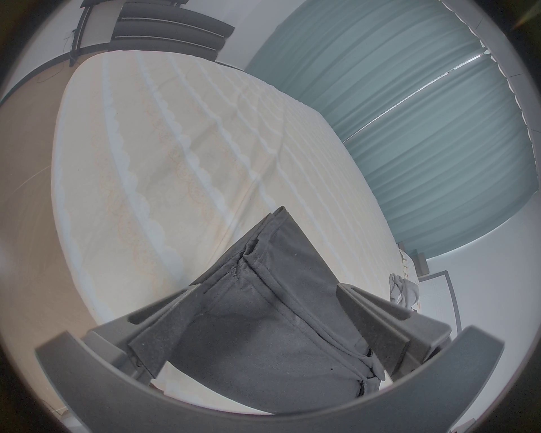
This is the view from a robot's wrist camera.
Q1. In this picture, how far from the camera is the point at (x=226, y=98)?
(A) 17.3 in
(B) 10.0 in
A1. B

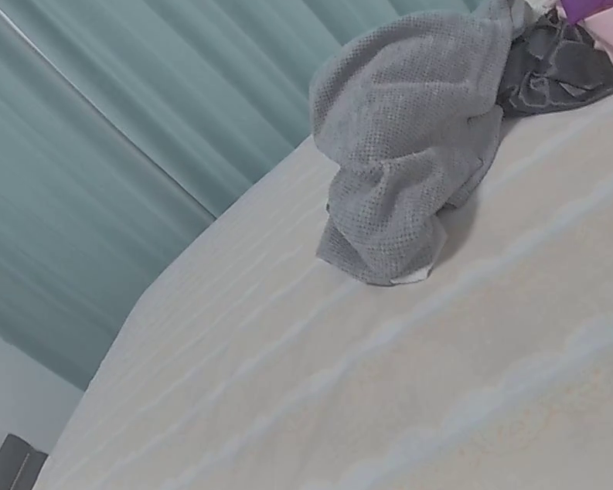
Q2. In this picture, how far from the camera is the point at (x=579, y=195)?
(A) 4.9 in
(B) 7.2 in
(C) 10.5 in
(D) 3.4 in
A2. B

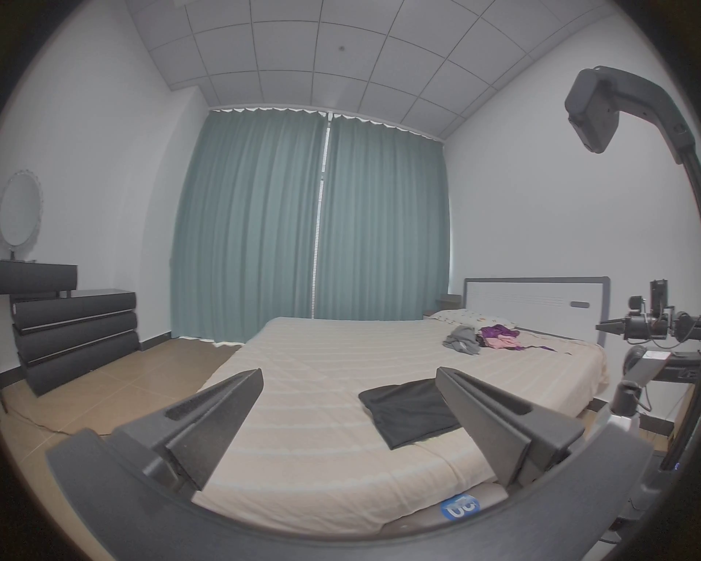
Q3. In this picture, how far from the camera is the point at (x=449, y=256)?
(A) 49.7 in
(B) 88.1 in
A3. B

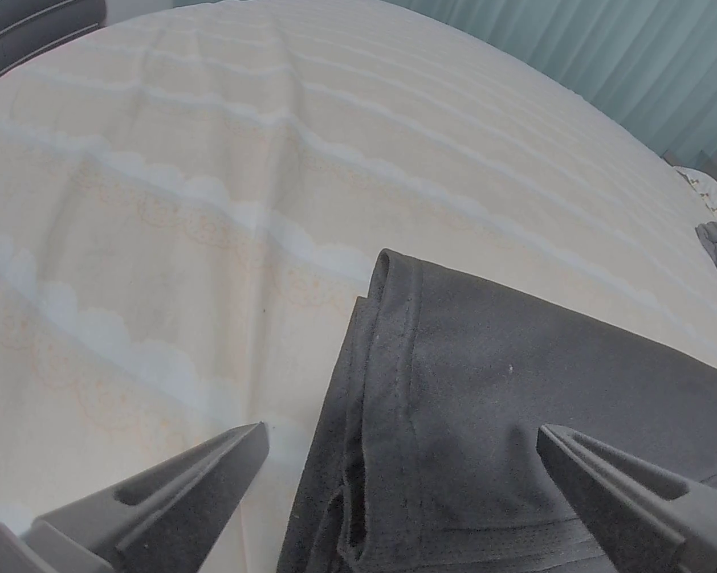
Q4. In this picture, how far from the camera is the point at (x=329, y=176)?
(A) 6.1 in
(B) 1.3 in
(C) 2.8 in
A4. A

